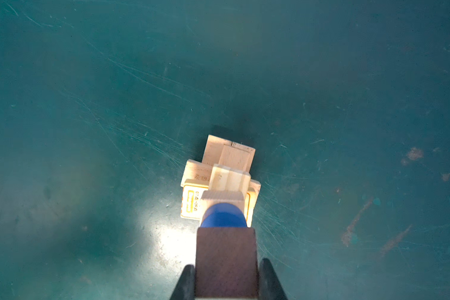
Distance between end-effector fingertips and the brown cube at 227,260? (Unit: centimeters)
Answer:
1.4
